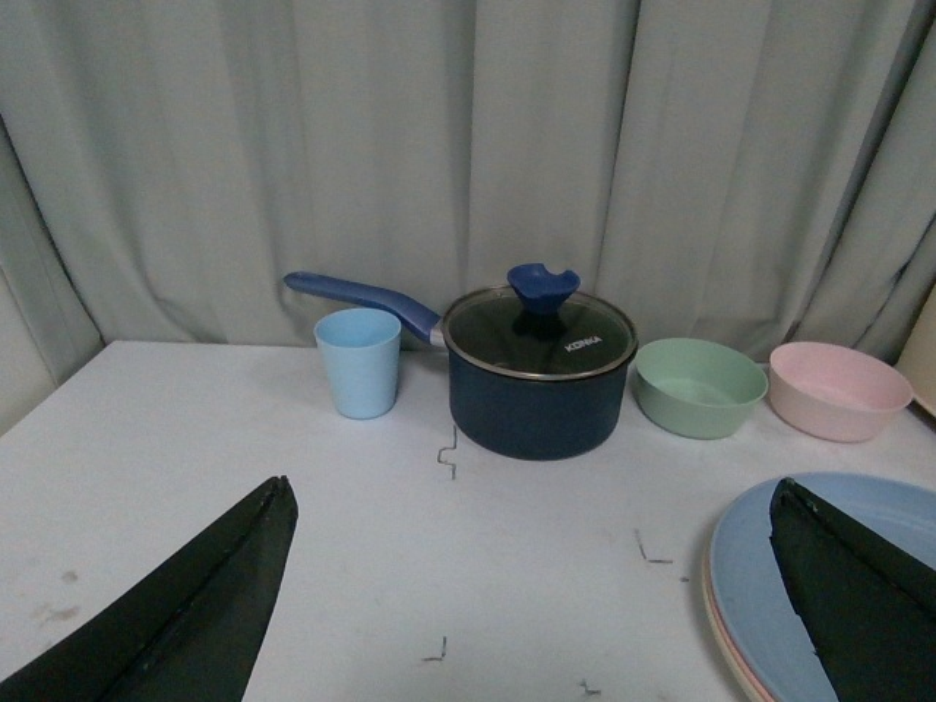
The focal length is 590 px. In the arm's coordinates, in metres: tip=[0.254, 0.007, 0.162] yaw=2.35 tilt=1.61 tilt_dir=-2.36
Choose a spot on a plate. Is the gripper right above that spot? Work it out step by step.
Plate: pixel (879, 508)
Going straight down, the gripper lands: below the picture
Error right in the picture ≈ 0.303 m
Error up in the picture ≈ 0.244 m
Picture right, in the arm's axes = (cos(yaw), sin(yaw)) = (cos(2.35), sin(2.35)) = (-0.703, 0.711)
Picture up, in the arm's axes = (-sin(yaw), cos(yaw)) = (-0.711, -0.703)
Move = error right × picture right + error up × picture up = 0.303 × (-0.703, 0.711) + 0.244 × (-0.711, -0.703) = (-0.386, 0.044) m
New position = tip + move = (0.254, 0.007) + (-0.386, 0.044) = (-0.132, 0.051) m
Length of the move = √((-0.386)² + 0.044²) = 0.388 m
Lined up (within 0.02 m)? 0.388 ≥ 0.02, so no
